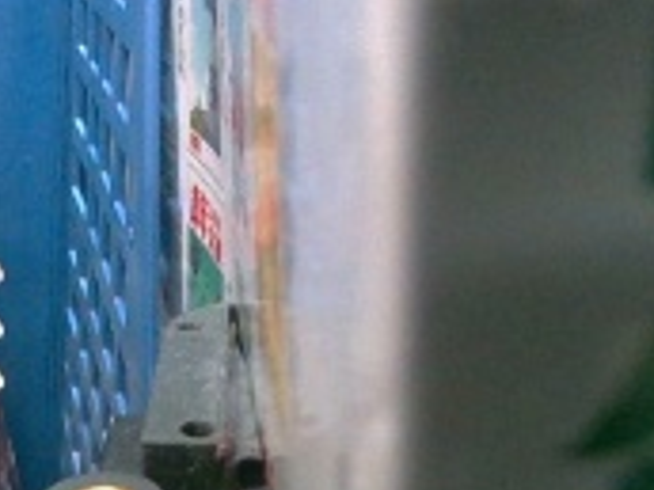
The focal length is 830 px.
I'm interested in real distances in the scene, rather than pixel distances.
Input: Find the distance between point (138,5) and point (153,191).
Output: Just about 0.032 m.
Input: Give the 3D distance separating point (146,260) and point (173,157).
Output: Roughly 0.023 m.
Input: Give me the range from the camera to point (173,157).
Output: Close to 0.133 m.
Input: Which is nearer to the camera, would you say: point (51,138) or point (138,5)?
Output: It looks like point (138,5) is nearer.
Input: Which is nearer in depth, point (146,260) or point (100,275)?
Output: Point (146,260) is in front.
